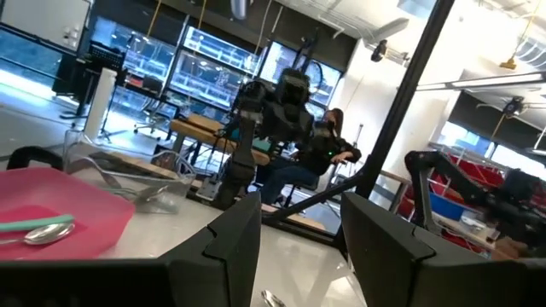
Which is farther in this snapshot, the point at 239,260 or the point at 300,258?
the point at 300,258

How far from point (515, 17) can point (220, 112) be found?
3.790 m

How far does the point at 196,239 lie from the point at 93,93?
4144mm

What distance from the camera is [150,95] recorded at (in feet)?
11.929

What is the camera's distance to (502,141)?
4.675 m

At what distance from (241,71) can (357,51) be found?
75.36 inches

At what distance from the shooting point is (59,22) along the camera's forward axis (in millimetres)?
3663

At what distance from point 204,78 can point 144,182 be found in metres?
4.046

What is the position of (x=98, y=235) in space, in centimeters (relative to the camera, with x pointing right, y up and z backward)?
(-25.3, -11.4, -39.1)

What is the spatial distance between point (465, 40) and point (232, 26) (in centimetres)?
321.5

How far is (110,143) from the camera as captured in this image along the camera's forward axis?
3.175m

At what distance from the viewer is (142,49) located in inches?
156.15

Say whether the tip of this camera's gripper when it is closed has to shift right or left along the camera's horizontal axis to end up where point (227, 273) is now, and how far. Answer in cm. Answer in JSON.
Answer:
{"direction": "left", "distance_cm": 2.0}

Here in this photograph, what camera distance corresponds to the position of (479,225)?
3055 mm

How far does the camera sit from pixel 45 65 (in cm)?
371.8

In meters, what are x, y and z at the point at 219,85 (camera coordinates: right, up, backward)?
(-0.894, 1.123, -4.397)

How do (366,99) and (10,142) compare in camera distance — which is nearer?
(10,142)

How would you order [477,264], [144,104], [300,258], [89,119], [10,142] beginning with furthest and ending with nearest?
[144,104] → [89,119] → [10,142] → [300,258] → [477,264]

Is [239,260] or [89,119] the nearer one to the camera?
[239,260]

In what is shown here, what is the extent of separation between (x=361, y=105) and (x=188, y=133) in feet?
10.866

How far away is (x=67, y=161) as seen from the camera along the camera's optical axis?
0.540 meters

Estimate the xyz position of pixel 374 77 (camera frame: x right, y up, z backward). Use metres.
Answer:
(1.619, 1.293, -4.502)

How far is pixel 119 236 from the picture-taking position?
1.482 feet

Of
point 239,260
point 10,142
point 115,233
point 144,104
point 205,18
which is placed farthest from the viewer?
point 205,18

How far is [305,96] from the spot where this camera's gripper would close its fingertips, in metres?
0.434

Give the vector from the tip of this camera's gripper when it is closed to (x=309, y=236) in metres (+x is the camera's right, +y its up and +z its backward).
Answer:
(0.088, -0.217, -0.700)

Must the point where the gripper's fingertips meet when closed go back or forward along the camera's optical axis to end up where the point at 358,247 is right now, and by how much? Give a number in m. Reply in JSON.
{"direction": "back", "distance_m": 0.022}
